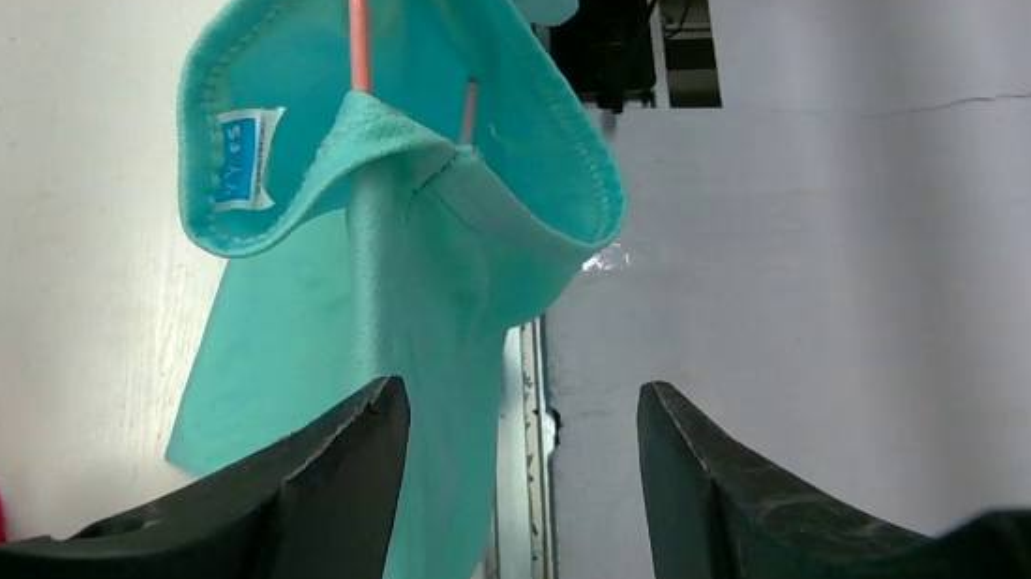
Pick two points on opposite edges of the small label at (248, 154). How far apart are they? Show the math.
Real span ≈ 2.3 cm
Edges: (246, 208), (251, 109)
Span in the image = √((251 − 246)² + (208 − 109)²) = 99 px
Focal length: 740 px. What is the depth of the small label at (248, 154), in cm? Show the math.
Depth = focal length × real span ÷ span in the image = 740 × 2.3 ÷ 99 = 17.2 cm
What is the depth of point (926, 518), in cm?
44.2
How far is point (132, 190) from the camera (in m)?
0.49
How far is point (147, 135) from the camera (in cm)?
49.6
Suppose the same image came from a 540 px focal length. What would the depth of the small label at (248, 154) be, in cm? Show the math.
Depth = focal length × real span ÷ span in the image = 540 × 2.3 ÷ 99 = 12.5 cm
